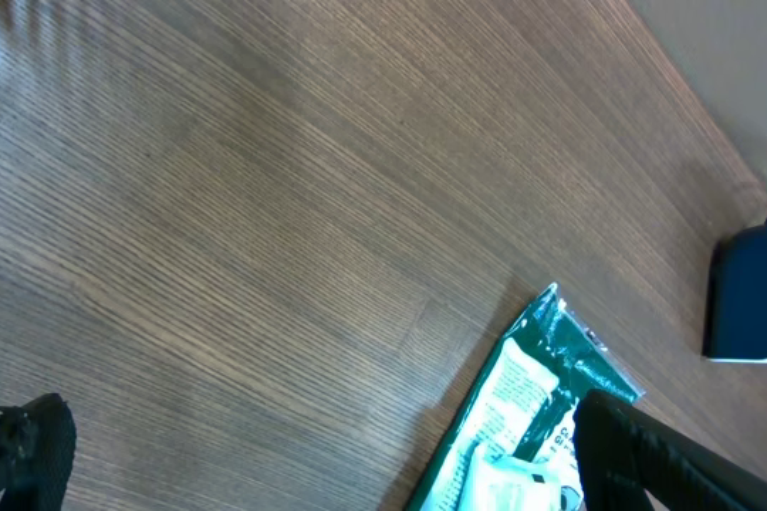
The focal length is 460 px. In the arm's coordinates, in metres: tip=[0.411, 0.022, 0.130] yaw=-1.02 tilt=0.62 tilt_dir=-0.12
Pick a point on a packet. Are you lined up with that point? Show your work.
Packet: at (550, 362)
Spot straight below the gripper: (215, 326)
Gap right in the picture ≈ 0.221 m
Gap up in the picture ≈ -0.034 m
Picture right, in the arm's axes = (cos(yaw), sin(yaw)) = (cos(-1.02), sin(-1.02)) = (0.523, -0.852)
Picture up, in the arm's axes = (-sin(yaw), cos(yaw)) = (0.852, 0.523)
Move = gap right × picture right + gap up × picture up = 0.221 × (0.523, -0.852) + (-0.034) × (0.852, 0.523) = (0.087, -0.206) m
Target = tip + move = (0.411, 0.022) + (0.087, -0.206) = (0.498, -0.184) m
Distance to move = √(0.087² + (-0.206)²) = 0.224 m
Lined up (within 0.02 m)? 0.224 ≥ 0.02, so no
